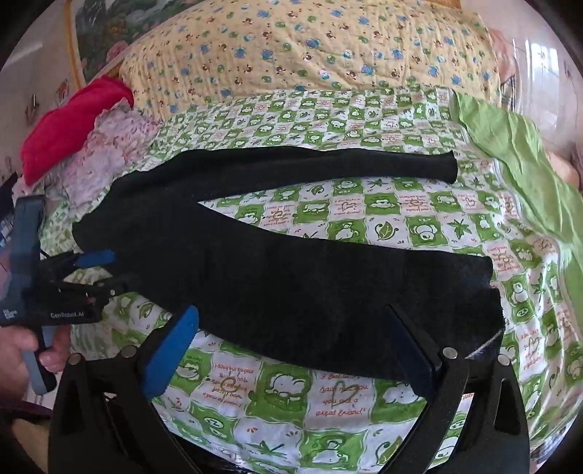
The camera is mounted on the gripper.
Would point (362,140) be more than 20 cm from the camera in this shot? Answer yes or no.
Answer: Yes
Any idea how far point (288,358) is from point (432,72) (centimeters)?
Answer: 71.2 cm
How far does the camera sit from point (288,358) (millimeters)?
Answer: 141 mm
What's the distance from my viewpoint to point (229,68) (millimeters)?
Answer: 478 mm
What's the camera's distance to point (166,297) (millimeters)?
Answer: 179 mm
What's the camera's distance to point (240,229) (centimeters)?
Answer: 22.0 cm
